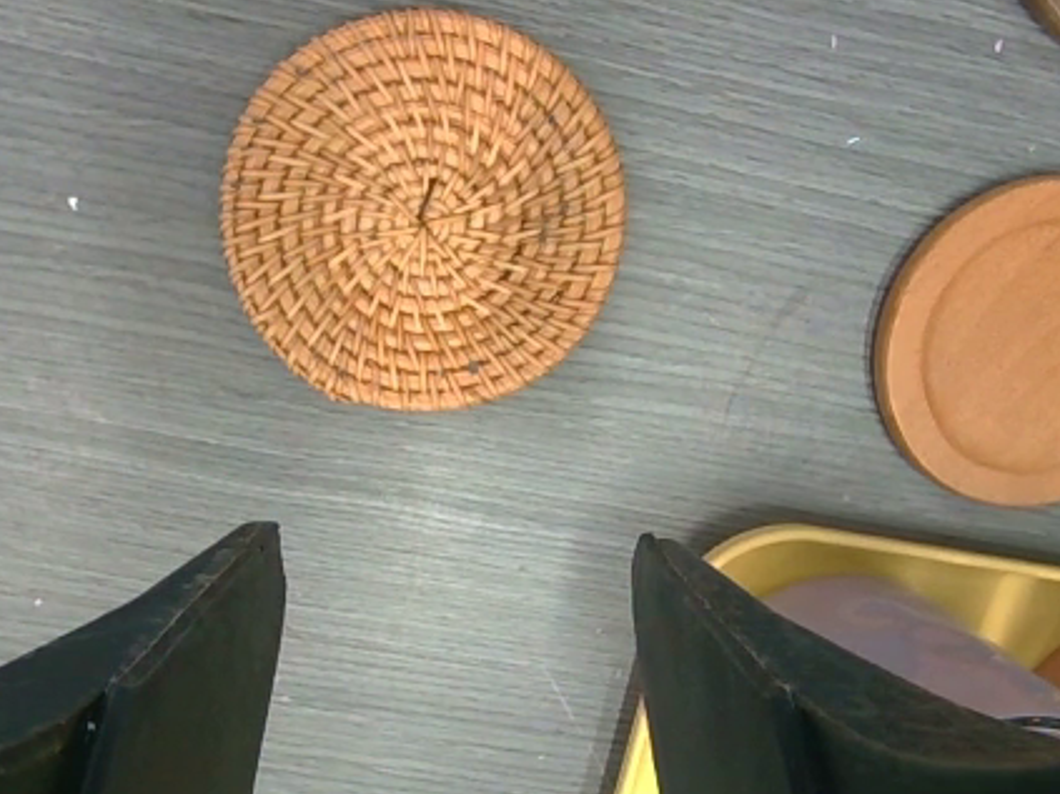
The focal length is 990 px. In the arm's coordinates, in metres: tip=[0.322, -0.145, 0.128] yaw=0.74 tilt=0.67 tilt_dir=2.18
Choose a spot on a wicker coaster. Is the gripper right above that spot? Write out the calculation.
Wicker coaster: pixel (427, 179)
Spot straight below the gripper: (417, 414)
Gap right in the picture ≈ 0.002 m
Gap up in the picture ≈ 0.059 m
Picture right, in the arm's axes = (cos(yaw), sin(yaw)) = (cos(0.74), sin(0.74)) = (0.738, 0.674)
Picture up, in the arm's axes = (-sin(yaw), cos(yaw)) = (-0.674, 0.738)
Move = gap right × picture right + gap up × picture up = 0.002 × (0.738, 0.674) + 0.059 × (-0.674, 0.738) = (-0.038, 0.045) m
New position = tip + move = (0.322, -0.145) + (-0.038, 0.045) = (0.284, -0.100) m
Distance to move = √((-0.038)² + 0.045²) = 0.059 m
Lined up (within 0.02 m)? 0.059 ≥ 0.02, so no
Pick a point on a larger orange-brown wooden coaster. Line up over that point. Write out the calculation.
Larger orange-brown wooden coaster: pixel (1038, 341)
Spot straight below the gripper: (417, 414)
Gap right in the picture ≈ 0.166 m
Gap up in the picture ≈ 0.019 m
Picture right, in the arm's axes = (cos(yaw), sin(yaw)) = (cos(0.74), sin(0.74)) = (0.738, 0.674)
Picture up, in the arm's axes = (-sin(yaw), cos(yaw)) = (-0.674, 0.738)
Move = gap right × picture right + gap up × picture up = 0.166 × (0.738, 0.674) + 0.019 × (-0.674, 0.738) = (0.110, 0.126) m
New position = tip + move = (0.322, -0.145) + (0.110, 0.126) = (0.432, -0.019) m
Distance to move = √(0.110² + 0.126²) = 0.167 m
Lined up already (within 0.02 m)? 0.167 ≥ 0.02, so no
